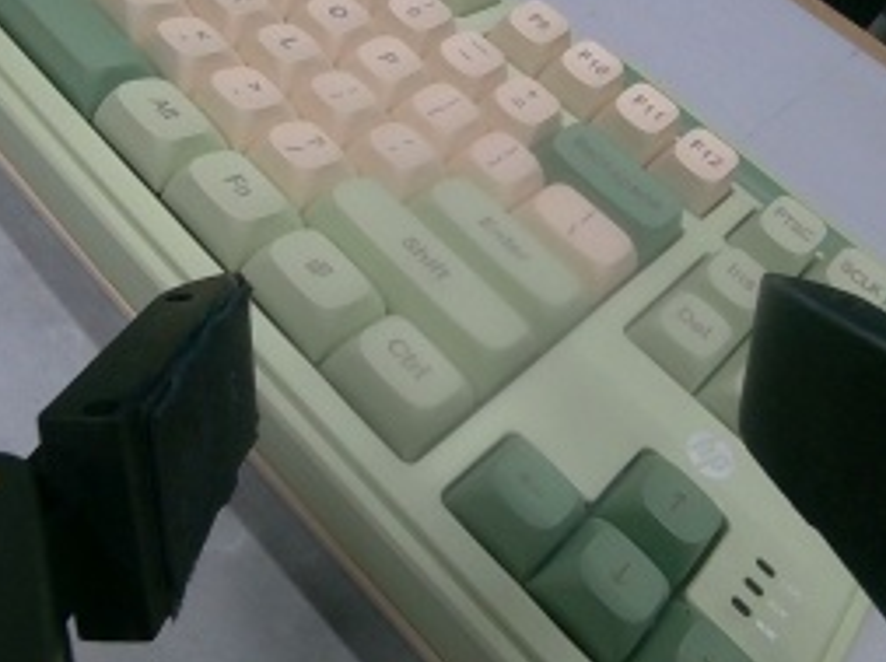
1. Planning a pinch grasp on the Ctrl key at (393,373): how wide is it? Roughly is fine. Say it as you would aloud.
Two centimetres.
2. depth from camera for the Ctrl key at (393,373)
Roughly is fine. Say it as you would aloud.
Thirteen centimetres.
